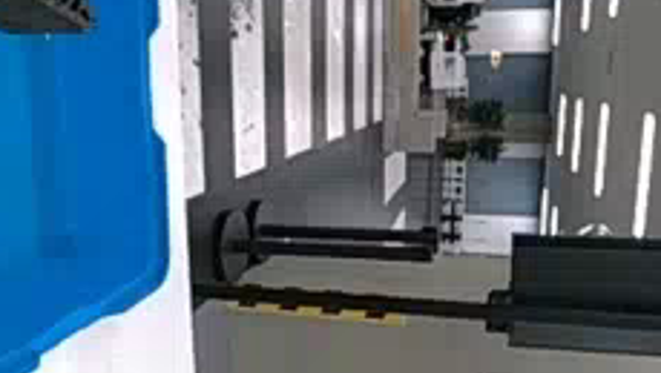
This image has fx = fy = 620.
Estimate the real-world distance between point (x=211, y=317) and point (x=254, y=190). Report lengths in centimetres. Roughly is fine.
73 cm
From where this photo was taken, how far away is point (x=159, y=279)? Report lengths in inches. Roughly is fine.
20 in
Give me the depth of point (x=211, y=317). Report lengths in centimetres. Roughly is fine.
256 cm
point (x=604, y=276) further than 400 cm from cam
no
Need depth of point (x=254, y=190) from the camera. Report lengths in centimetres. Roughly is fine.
305 cm
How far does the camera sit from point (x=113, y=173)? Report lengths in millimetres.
484 mm
